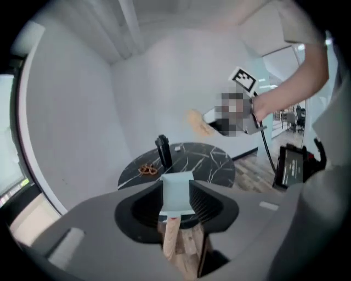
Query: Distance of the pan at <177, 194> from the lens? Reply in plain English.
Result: The camera is 31.1 cm from the pan at <177, 194>.
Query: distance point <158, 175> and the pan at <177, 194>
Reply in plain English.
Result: Just about 18.3 cm.
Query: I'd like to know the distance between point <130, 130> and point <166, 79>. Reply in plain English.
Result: Close to 85.4 cm.
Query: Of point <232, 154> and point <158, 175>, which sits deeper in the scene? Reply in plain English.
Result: The farther one is point <232, 154>.
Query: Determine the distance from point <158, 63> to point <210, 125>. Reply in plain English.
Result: It's about 125.3 cm.
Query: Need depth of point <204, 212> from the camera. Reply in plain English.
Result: Looks like 7.2 cm.
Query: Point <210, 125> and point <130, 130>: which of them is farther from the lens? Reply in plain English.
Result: Point <130, 130> is the farther one.
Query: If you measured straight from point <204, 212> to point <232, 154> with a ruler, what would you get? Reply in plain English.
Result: Best guess: 163.2 cm.
